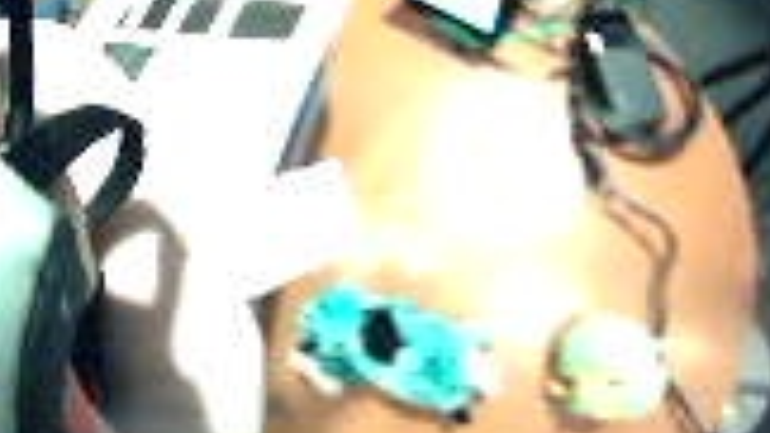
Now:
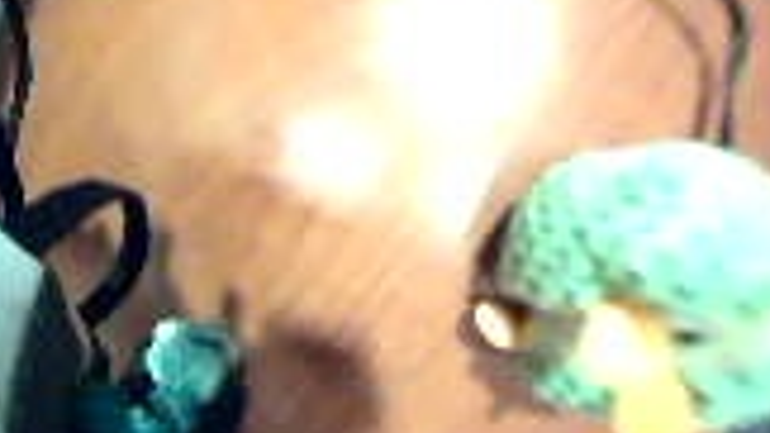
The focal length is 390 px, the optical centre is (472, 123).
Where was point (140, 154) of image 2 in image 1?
hidden
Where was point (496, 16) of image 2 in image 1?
[534, 271]
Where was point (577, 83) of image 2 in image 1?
[575, 296]
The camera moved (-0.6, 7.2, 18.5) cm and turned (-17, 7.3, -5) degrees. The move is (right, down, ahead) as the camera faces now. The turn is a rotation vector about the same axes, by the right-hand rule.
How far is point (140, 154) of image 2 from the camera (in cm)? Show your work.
Same point in image 1: hidden, so can't triangulate
Depth ≈ 10.9 cm
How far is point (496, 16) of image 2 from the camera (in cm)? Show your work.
Same point in image 1: (534, 271)
Lens distortion: too large to triangulate
Depth ≈ 15.0 cm
